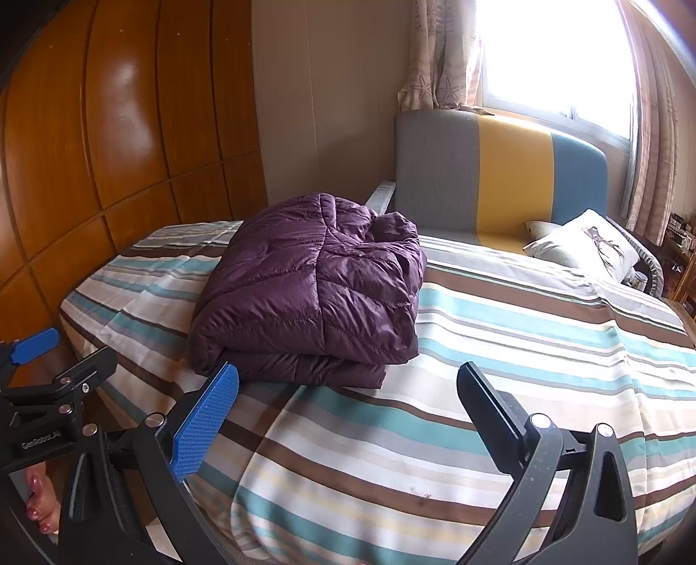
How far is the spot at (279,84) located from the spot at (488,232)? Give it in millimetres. 1510 millimeters
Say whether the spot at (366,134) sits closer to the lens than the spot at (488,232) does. no
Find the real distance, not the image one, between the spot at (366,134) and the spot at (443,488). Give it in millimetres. 1572 millimeters
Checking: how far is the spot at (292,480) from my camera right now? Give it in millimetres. 174 millimeters
